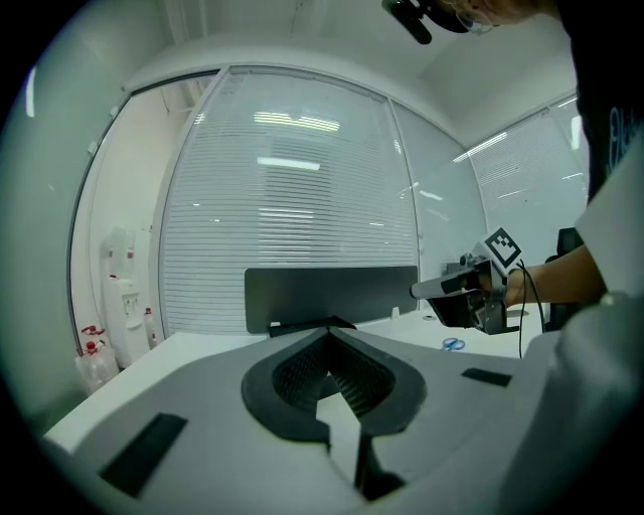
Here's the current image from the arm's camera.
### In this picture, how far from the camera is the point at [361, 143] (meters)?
0.739

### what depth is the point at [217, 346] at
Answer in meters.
0.392

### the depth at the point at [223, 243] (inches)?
19.8

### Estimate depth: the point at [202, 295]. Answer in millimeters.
462

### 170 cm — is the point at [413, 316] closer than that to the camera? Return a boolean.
True

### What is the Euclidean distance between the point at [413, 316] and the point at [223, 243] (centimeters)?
93.1

